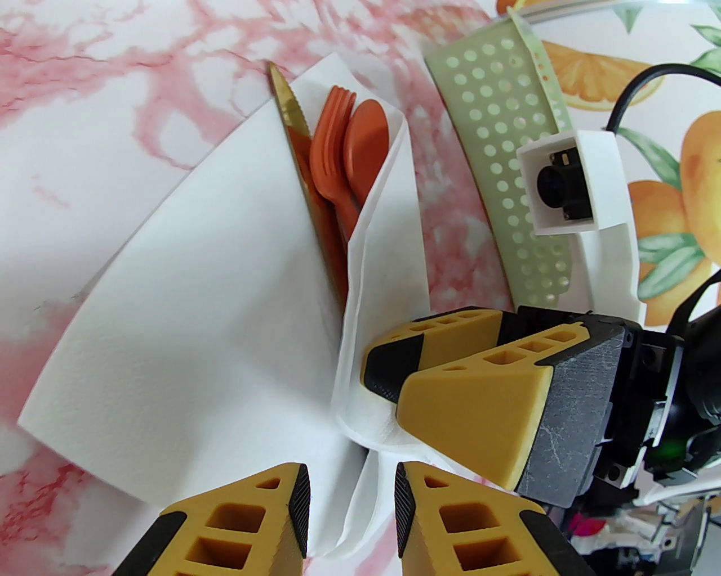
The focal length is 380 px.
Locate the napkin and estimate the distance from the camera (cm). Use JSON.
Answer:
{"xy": [197, 337], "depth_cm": 10.6}

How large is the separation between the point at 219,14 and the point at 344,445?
18.6 centimetres

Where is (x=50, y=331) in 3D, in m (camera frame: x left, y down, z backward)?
(0.077, 0.011, -0.072)

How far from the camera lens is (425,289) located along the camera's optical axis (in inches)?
6.87

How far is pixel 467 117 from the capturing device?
25.4 centimetres

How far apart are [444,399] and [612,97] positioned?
0.727 m

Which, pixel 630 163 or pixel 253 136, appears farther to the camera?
pixel 630 163

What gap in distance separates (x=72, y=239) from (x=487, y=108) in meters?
0.265

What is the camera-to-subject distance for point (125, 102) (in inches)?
3.51

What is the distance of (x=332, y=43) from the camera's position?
0.167 m

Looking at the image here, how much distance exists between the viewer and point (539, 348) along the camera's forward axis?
10.1 centimetres

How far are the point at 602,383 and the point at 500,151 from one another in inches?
8.37

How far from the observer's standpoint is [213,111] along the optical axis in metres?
0.114

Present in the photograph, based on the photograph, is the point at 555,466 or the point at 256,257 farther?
the point at 256,257

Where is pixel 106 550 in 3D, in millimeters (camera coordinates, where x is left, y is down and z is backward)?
(71, 76, -69)

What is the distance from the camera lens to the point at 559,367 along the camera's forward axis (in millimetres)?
82

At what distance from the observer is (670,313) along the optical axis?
506 mm

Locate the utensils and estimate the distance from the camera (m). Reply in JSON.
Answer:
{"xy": [350, 147], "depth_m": 0.148}

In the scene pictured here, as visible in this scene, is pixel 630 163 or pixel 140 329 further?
pixel 630 163
